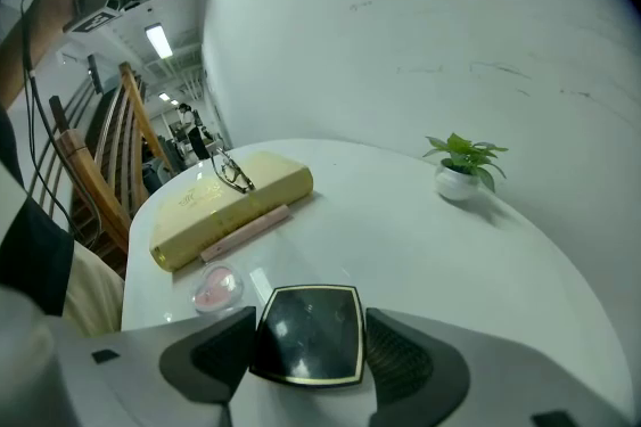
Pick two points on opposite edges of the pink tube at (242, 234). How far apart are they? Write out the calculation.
Real span ≈ 12.8 cm
Opposite edges: (201, 258), (289, 209)
Span in pixels = sqrt((289 - 201)^2 + (258 - 209)^2) = 101 px
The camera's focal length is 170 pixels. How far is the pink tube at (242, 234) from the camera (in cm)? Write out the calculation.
Depth = focal length * real span / span in pixels = 170 * 12.8 / 101 = 21.5 cm
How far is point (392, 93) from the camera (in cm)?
26.7
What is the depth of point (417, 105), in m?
0.24
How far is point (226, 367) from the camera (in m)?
0.06
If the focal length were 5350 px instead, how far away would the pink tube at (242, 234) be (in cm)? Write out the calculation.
Depth = focal length * real span / span in pixels = 5350 * 12.8 / 101 = 678.0 cm
